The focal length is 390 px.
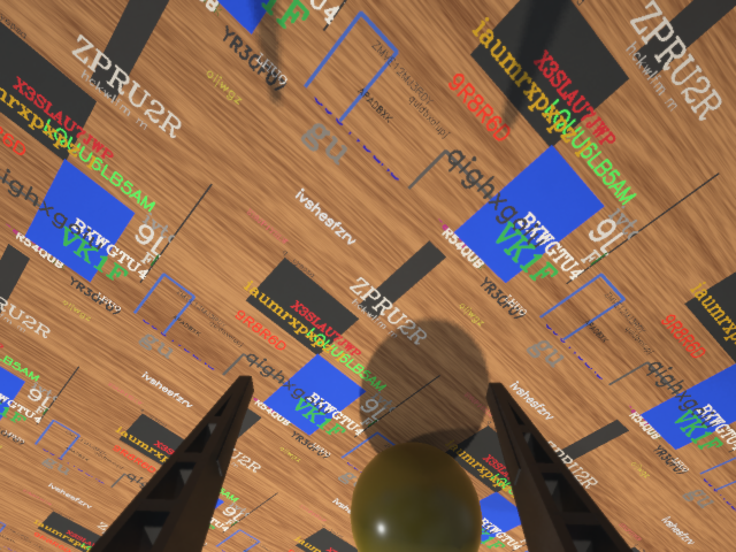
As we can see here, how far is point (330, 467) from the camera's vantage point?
25.4 centimetres

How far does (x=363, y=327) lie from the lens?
8.01 inches

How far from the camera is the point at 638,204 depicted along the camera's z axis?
165 mm

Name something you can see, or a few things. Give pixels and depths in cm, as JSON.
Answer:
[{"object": "ball", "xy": [415, 503], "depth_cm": 18.4}]

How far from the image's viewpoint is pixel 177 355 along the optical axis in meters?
0.22

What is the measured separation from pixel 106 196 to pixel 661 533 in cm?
38.5

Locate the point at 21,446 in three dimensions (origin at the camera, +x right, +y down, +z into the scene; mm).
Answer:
(-242, 119, 271)

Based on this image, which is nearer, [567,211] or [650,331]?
[567,211]

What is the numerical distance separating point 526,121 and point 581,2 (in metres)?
0.04

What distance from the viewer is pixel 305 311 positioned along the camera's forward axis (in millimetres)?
202

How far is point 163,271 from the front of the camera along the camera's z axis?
19.9cm

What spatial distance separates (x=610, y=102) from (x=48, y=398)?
34.4 centimetres

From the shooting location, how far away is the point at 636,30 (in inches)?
5.46

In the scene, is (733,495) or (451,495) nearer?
(451,495)

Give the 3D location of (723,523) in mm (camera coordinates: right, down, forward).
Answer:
(226, 157, 246)

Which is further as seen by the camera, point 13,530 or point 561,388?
point 13,530

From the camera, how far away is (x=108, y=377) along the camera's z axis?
23.5 centimetres

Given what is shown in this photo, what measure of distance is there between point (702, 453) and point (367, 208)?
23.8cm
